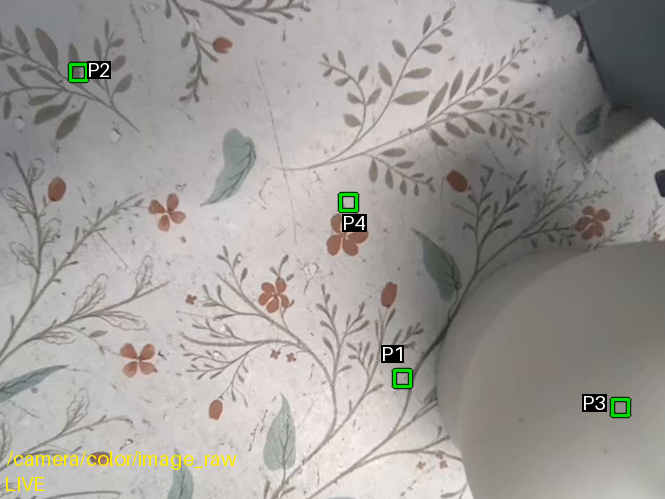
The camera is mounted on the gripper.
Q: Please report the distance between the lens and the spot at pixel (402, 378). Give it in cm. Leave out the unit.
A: 22.6
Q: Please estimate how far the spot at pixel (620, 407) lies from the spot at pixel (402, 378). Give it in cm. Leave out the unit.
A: 10.1
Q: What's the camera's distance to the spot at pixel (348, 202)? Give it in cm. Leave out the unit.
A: 21.2
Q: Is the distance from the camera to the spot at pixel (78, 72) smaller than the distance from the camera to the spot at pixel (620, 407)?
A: no
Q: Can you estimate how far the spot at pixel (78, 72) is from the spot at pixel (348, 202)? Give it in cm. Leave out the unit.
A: 10.4
